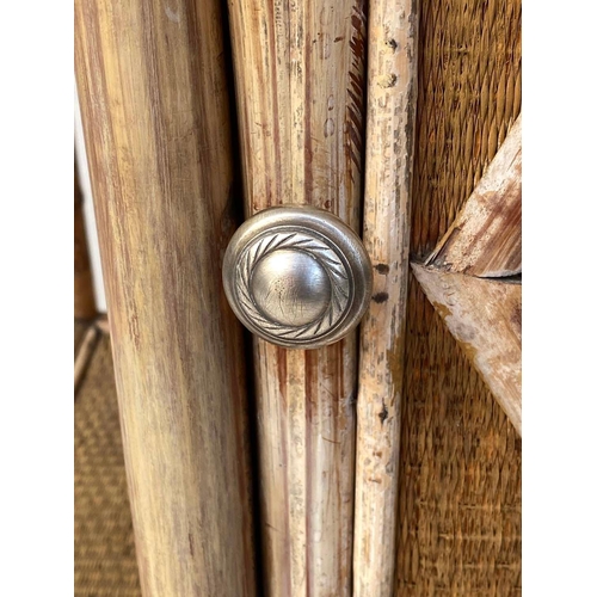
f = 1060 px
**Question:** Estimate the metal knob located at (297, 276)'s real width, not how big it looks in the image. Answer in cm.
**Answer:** 3.2cm.

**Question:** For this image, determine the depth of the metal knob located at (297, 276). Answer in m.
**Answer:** 0.222m.

